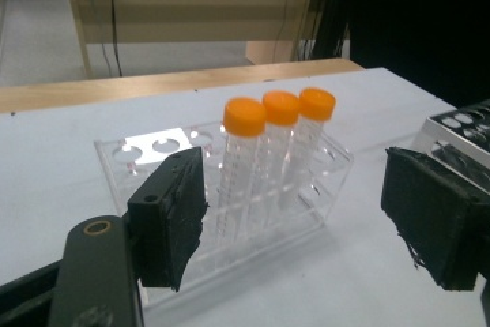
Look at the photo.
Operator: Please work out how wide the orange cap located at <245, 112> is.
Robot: 0.019 m
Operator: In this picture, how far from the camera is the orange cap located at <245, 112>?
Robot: 0.140 m
